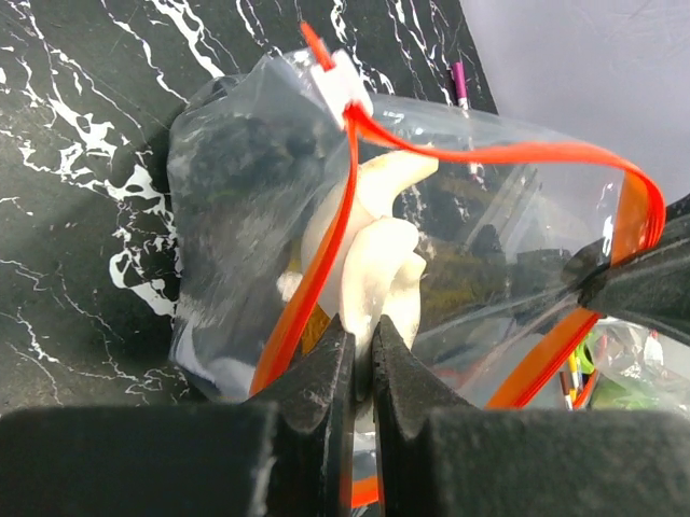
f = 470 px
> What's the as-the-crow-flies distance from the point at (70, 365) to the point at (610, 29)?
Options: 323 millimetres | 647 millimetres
647 millimetres
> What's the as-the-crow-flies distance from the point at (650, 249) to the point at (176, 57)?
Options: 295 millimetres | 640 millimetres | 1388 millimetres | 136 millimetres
295 millimetres
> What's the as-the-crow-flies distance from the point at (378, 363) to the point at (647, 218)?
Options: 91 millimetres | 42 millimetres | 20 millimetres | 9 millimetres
91 millimetres
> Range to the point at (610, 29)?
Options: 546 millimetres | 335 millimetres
546 millimetres
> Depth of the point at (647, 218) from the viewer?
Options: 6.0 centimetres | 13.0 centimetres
13.0 centimetres
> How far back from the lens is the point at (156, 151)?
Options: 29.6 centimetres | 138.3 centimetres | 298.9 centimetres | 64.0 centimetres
29.6 centimetres
